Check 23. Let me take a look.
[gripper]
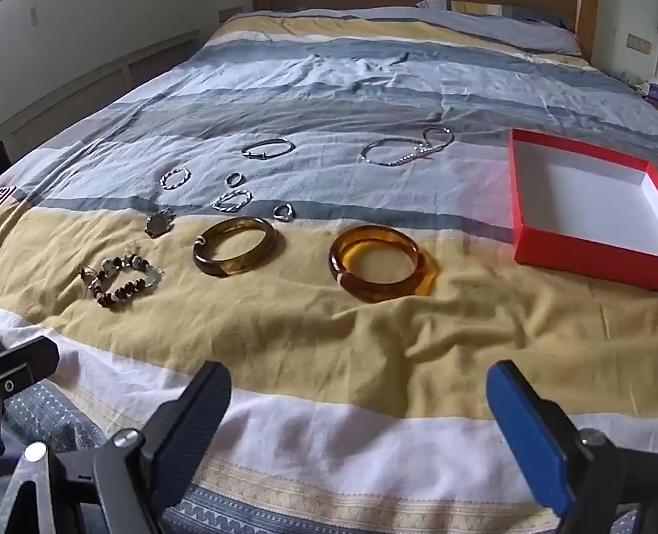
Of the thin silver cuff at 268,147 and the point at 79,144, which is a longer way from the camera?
The point at 79,144.

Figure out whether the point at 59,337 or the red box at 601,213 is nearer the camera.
The point at 59,337.

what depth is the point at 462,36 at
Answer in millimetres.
1156 mm.

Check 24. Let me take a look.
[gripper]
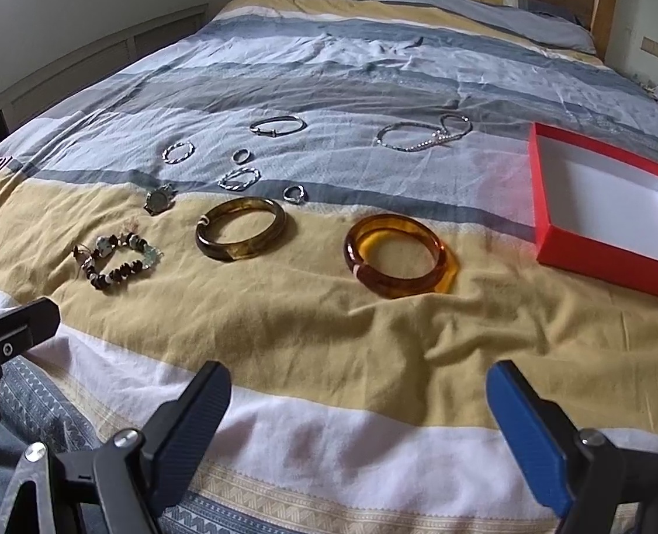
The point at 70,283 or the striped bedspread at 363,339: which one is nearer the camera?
The striped bedspread at 363,339.

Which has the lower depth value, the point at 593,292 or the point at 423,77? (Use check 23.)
The point at 593,292.

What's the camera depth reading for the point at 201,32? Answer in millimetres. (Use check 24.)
1082 mm.

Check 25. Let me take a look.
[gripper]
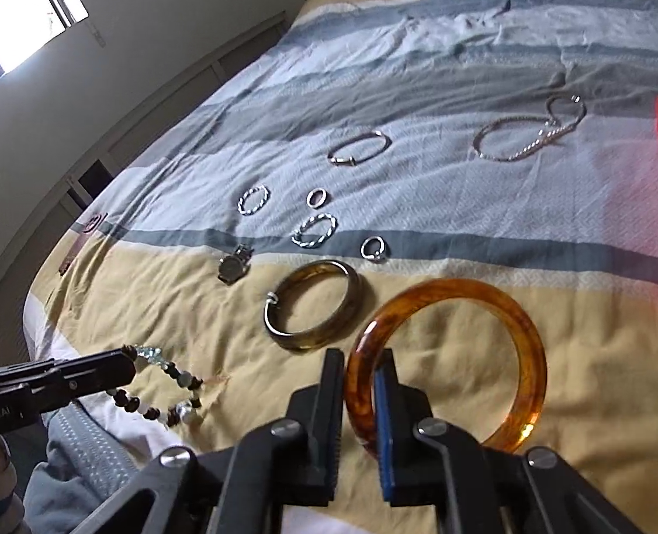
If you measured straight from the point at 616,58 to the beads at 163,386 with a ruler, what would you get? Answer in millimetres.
672 mm.

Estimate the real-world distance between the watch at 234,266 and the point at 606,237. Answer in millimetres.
306 mm.

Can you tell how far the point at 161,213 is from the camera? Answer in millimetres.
496 mm.

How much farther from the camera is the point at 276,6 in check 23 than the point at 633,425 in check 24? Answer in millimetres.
1458 mm.

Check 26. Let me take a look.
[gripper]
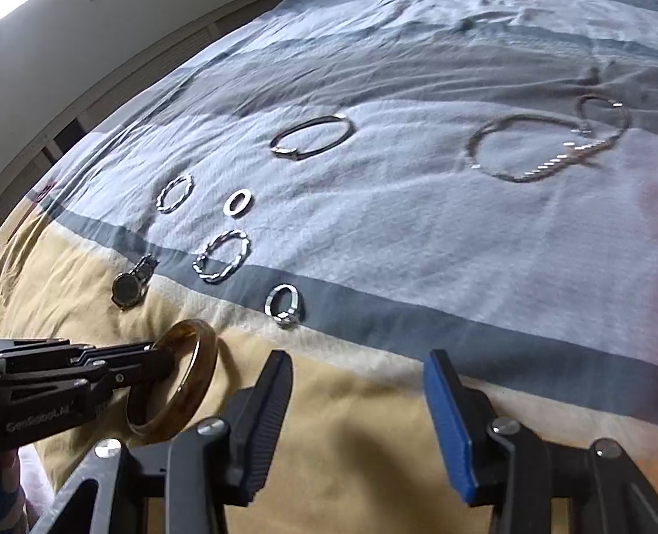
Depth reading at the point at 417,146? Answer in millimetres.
223 mm.

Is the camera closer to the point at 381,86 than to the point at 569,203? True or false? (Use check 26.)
False.

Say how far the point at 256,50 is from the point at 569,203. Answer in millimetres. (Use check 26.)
622 mm.

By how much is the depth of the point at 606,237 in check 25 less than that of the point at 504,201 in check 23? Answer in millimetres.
153 mm.

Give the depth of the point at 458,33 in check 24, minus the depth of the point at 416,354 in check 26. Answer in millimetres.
846 mm.

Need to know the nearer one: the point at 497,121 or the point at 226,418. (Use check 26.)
The point at 226,418.

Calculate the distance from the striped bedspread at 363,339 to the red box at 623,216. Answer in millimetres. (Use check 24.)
321 mm.

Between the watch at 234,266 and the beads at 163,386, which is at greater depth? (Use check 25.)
The watch.

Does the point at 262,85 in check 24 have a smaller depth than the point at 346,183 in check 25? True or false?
False.

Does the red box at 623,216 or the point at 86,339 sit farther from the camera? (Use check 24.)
The red box at 623,216.

